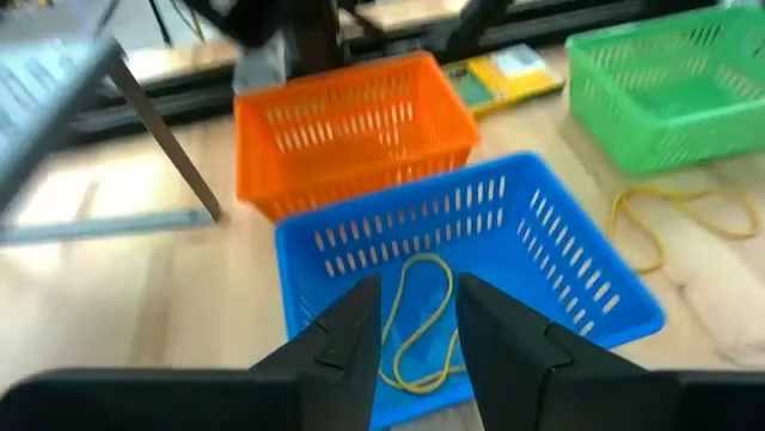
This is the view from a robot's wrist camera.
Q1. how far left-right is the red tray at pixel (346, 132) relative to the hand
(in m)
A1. 0.045 metres left

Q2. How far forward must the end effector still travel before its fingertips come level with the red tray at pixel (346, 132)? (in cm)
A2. 23.4 centimetres

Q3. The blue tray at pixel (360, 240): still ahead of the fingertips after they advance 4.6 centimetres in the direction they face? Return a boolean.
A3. true

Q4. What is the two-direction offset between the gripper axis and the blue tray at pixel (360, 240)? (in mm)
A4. 26 millimetres left; 34 millimetres down

